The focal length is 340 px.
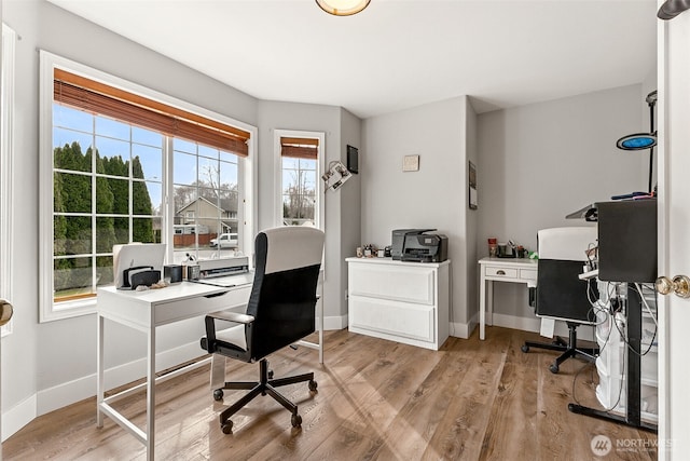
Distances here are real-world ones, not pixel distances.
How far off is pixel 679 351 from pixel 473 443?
1258 mm

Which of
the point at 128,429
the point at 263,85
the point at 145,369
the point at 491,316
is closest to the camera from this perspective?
the point at 128,429

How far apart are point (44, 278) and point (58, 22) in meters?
1.59

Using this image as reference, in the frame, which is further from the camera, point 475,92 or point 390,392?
point 475,92

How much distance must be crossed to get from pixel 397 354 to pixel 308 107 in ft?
8.75

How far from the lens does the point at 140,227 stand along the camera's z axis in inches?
104

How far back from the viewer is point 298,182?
3758 mm

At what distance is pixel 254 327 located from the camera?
184 centimetres

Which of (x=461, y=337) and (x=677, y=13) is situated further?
(x=461, y=337)

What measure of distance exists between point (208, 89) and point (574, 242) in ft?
10.9

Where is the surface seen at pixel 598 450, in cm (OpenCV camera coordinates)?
(131, 113, 175)

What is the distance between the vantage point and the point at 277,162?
363cm

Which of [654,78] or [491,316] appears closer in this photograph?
[654,78]

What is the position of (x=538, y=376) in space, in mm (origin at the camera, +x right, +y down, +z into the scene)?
(1464, 1101, 2576)

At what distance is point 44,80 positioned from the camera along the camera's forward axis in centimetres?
205

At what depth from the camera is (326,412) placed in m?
2.10

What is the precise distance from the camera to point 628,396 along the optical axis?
1928 millimetres

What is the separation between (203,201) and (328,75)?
1.60 metres

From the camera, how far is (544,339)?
337 centimetres

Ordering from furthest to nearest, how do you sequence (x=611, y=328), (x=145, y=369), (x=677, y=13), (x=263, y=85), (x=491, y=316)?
(x=491, y=316) > (x=263, y=85) > (x=145, y=369) > (x=611, y=328) > (x=677, y=13)

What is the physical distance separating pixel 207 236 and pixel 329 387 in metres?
1.73

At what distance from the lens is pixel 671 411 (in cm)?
93

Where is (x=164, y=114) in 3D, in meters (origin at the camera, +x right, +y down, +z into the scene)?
(-1.45, -0.92, 2.73)
